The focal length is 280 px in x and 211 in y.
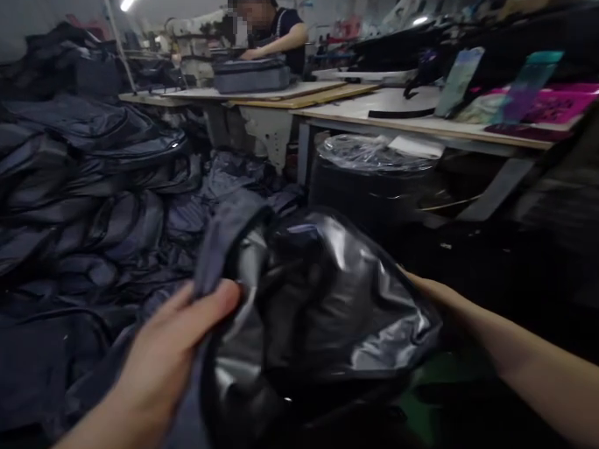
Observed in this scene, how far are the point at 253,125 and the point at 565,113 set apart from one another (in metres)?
1.044

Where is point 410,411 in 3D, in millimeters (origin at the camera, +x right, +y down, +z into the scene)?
(318, 715, 764)

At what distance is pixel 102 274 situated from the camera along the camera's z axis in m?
0.950

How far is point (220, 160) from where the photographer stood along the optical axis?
1.321 m

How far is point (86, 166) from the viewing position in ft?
3.319

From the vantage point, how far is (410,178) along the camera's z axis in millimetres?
888

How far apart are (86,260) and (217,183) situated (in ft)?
2.178

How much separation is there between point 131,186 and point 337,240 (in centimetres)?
109.3

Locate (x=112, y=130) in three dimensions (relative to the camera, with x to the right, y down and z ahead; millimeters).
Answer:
(-772, -511, 1114)

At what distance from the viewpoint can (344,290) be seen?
34.6cm

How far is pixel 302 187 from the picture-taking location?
135.3cm

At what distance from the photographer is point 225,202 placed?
225 millimetres

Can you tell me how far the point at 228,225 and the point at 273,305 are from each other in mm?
226

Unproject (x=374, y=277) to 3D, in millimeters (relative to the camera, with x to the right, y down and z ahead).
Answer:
(91, 88, 349)

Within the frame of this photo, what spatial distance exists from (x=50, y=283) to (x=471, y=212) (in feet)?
5.032

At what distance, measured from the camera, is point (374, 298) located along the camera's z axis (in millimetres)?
338

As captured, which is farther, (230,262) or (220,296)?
(230,262)

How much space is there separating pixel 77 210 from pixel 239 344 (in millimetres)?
1231

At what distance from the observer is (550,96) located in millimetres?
865
